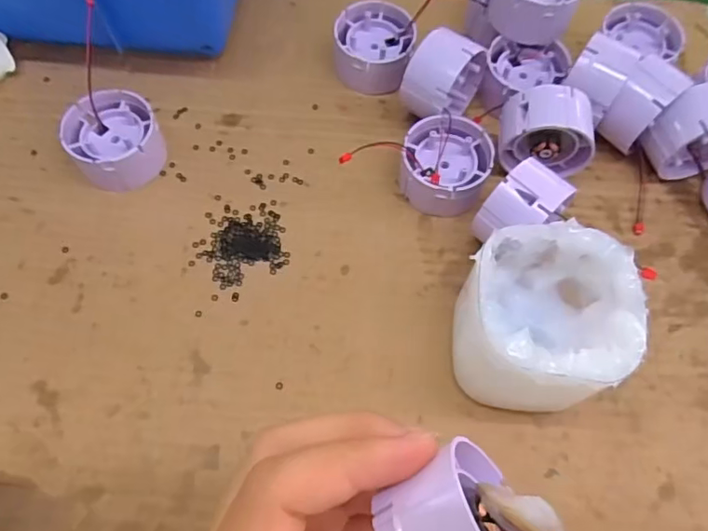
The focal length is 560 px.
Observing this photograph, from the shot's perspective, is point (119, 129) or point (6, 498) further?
point (119, 129)

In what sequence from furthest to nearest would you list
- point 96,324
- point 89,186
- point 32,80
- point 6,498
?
point 32,80 → point 89,186 → point 96,324 → point 6,498

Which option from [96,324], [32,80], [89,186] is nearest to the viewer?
[96,324]

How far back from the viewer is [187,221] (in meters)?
0.29

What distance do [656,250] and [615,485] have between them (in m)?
0.12

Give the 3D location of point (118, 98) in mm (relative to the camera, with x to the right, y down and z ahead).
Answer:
(-123, -88, 293)

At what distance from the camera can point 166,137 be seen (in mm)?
309

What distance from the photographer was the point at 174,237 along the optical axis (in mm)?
286

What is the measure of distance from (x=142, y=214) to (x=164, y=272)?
3.6 cm

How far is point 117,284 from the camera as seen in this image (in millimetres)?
275

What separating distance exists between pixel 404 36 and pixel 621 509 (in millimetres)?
262

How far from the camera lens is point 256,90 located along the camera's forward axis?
1.076 ft

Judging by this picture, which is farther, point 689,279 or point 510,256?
point 689,279

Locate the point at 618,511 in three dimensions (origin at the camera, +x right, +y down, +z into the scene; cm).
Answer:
(11.2, 10.5, 23.7)

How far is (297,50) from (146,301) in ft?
0.57

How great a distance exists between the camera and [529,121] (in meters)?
0.27

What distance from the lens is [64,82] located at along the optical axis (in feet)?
1.07

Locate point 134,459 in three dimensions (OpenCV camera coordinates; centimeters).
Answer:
(-9.5, 8.4, 24.1)

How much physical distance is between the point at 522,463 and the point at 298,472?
144 mm

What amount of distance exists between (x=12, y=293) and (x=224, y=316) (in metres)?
0.10

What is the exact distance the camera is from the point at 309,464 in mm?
141

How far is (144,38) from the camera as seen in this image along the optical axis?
31.1cm

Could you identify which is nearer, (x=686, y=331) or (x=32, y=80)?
(x=686, y=331)
